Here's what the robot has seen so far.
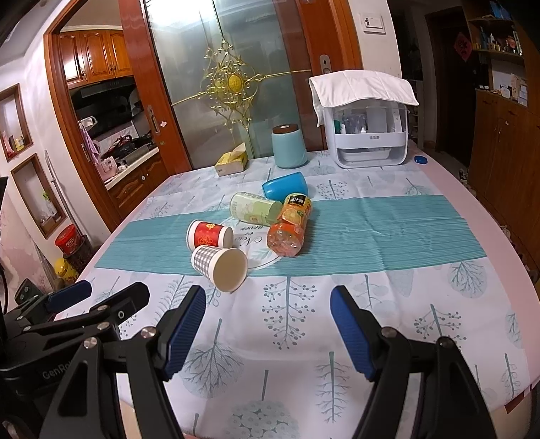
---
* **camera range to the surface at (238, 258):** 0.348 metres
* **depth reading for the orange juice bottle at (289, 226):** 0.365 metres
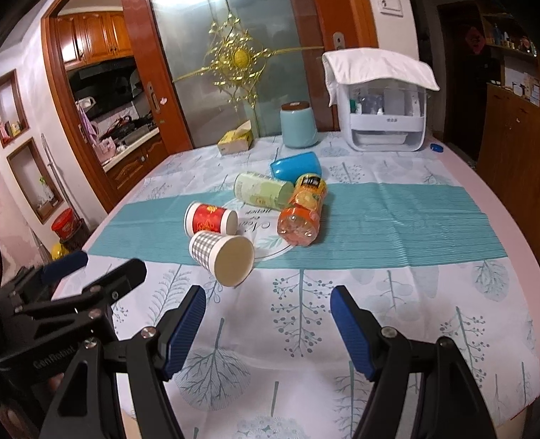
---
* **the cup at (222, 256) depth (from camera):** 0.270 metres
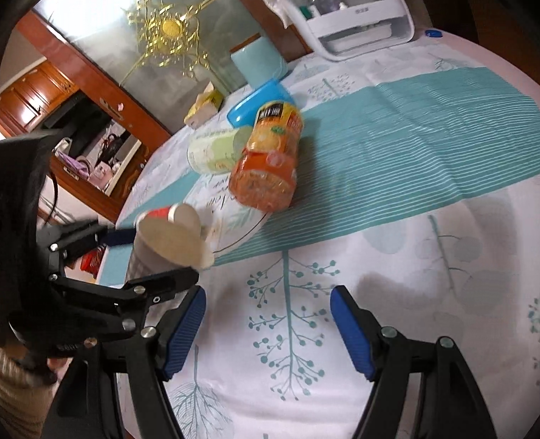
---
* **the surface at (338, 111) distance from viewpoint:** 0.261 metres
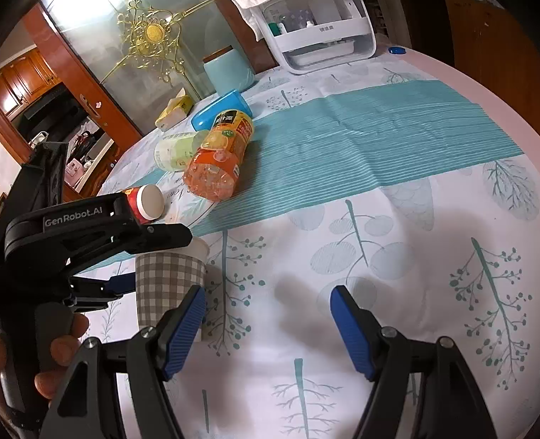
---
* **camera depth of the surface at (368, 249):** 0.156 metres
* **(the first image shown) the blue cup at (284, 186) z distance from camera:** 0.504 metres
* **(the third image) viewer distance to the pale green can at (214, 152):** 0.271 metres
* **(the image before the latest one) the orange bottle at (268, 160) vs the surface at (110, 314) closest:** the surface at (110, 314)
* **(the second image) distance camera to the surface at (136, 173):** 1.465 metres
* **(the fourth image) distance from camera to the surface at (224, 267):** 0.201 metres
